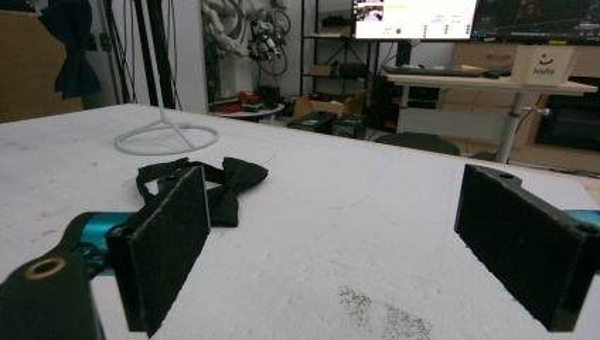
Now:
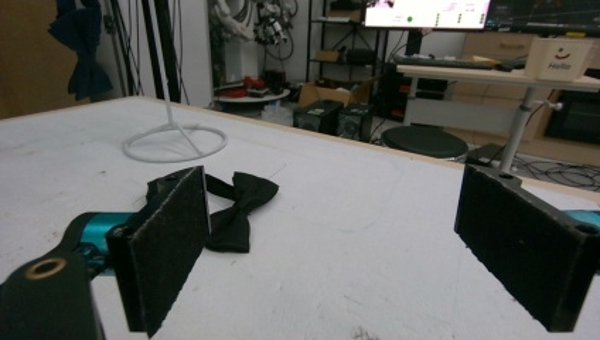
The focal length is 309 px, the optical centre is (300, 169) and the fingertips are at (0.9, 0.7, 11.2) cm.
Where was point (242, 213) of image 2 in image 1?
[231, 191]
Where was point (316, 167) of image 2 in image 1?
[306, 157]
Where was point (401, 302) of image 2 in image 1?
[387, 265]
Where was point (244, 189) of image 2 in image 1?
[233, 171]
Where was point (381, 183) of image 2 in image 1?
[369, 168]
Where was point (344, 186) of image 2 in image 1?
[333, 171]
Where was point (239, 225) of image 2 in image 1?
[229, 202]
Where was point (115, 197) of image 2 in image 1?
[106, 184]
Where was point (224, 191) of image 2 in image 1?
[215, 177]
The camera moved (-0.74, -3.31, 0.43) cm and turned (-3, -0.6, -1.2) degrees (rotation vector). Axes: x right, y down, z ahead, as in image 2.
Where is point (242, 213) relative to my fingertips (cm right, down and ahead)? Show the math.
Match in image 1: (231, 191)
Lens distortion: small
Corrected for the turn = (231, 191) rotated by (3, 0.6, 1.2) degrees = (234, 173)
Disparity in y = 173 - 213 = -40 px
Pixels from centre = 173 - 169 = 4 px
Depth = (focal length × move down - pixels from centre × move ahead) / disparity = (309 × (-3.31) - 4 × 0.43) / (-40) = (-1022.79 - 1.72) / (-40) = -1024.51 / (-40) = 25.6 cm
Right of the camera = (x - centre x) × depth / focal length = (242 - 300) × 25.6 / 309 = -4.8 cm
Down from the camera = (y - centre y) × depth / focal length = (213 - 169) × 25.6 / 309 = 3.6 cm
From the fingertips = (right, down, depth) - fingertips = (-4.8, 3.6, 25.6) - (0.9, 0.7, 11.2) = (-5.7, 2.9, 14.4) cm
Between the fingers? no
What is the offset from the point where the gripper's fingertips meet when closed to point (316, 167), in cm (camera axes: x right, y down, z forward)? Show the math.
Match in image 1: (306, 157)
Lens distortion: small
Corrected for the turn = (306, 157) rotated by (3, 0.6, 1.2) degrees = (310, 141)
Disparity in y = 141 - 167 = -26 px
Pixels from centre = 141 - 169 = -28 px
Depth = (focal length × move down - pixels from centre × move ahead) / disparity = (309 × (-3.31) - (-28) × 0.43) / (-26) = (-1022.79 - (-12.04)) / (-26) = -1010.75 / (-26) = 38.9 cm
Right of the camera = (x - centre x) × depth / focal length = (316 - 300) × 38.9 / 309 = 2.0 cm
Down from the camera = (y - centre y) × depth / focal length = (167 - 169) × 38.9 / 309 = -0.3 cm
From the fingertips = (right, down, depth) - fingertips = (2.0, -0.3, 38.9) - (0.9, 0.7, 11.2) = (1.1, -1.0, 27.7) cm
Between the fingers? no
